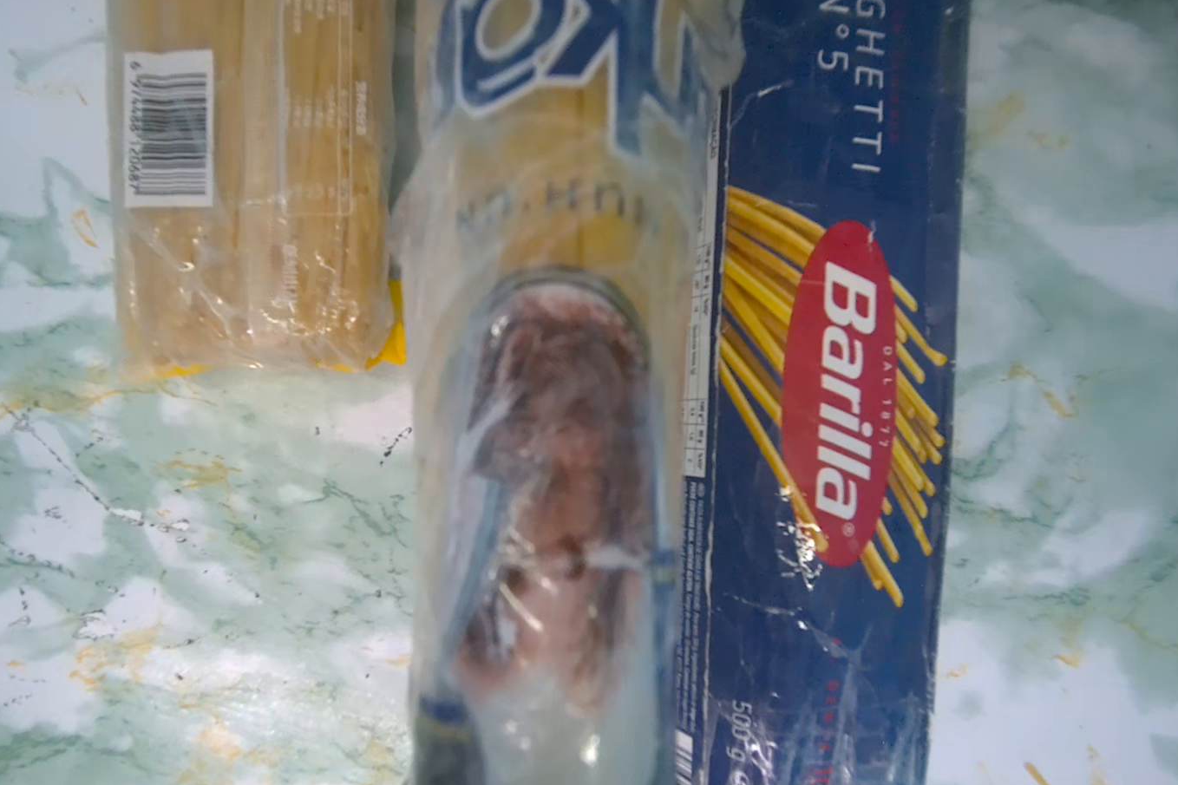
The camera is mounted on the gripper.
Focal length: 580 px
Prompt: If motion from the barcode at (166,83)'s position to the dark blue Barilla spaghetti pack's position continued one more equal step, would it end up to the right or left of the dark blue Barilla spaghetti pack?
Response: right

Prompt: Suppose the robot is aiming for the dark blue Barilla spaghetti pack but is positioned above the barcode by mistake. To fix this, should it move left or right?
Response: right

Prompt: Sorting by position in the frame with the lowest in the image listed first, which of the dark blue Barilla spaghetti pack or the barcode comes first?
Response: the dark blue Barilla spaghetti pack

